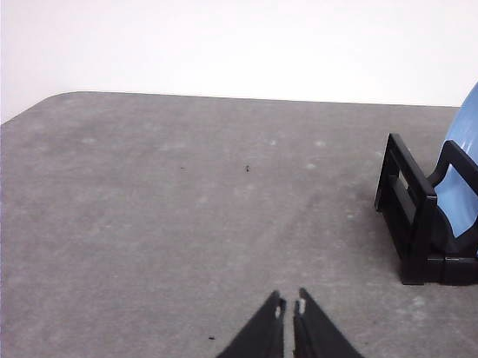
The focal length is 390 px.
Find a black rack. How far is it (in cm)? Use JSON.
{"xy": [435, 256], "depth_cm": 30.8}
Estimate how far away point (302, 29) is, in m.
0.66
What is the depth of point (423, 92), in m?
0.71
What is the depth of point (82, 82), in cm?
71.8
